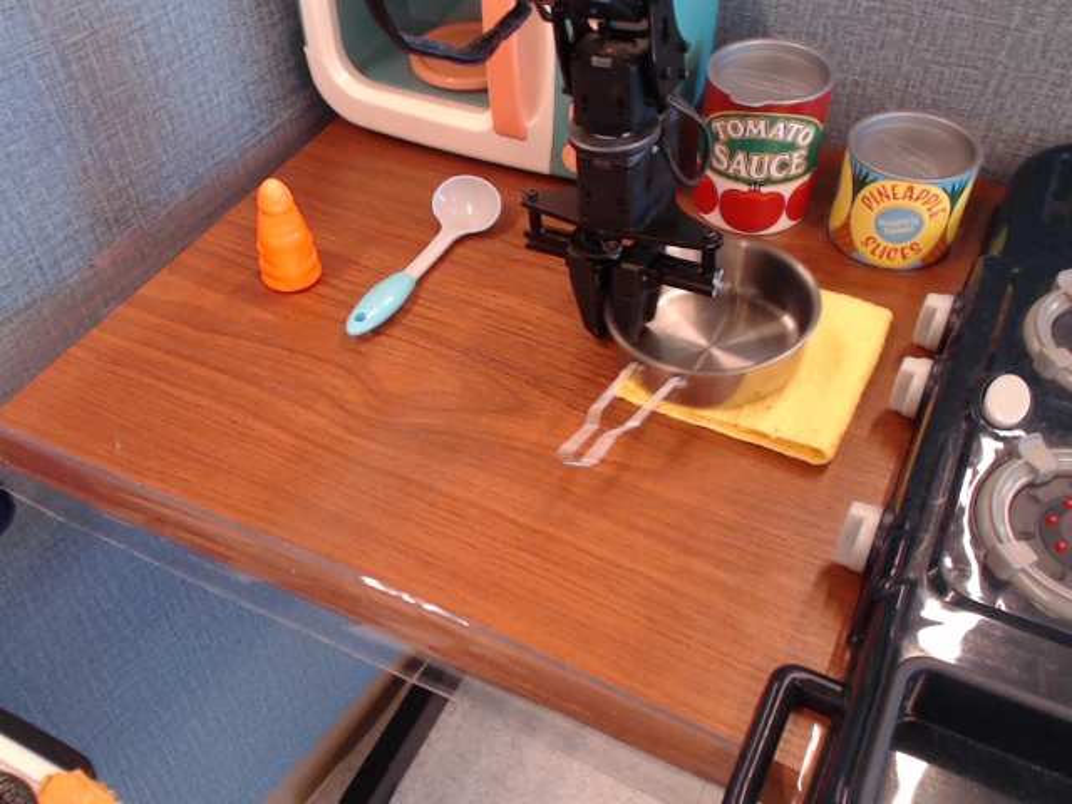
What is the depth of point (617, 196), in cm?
44.5
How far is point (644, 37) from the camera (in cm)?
41.8
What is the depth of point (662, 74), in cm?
41.1
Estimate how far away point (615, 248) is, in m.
0.48
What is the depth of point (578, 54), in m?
0.41
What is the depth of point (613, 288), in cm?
50.7
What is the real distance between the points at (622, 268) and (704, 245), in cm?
4.1
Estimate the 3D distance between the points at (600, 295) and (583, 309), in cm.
1.1
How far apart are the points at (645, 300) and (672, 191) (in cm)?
5.4
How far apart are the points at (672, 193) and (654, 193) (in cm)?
2.0
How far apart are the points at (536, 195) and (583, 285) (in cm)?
4.9
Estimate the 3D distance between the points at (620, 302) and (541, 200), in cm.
6.1
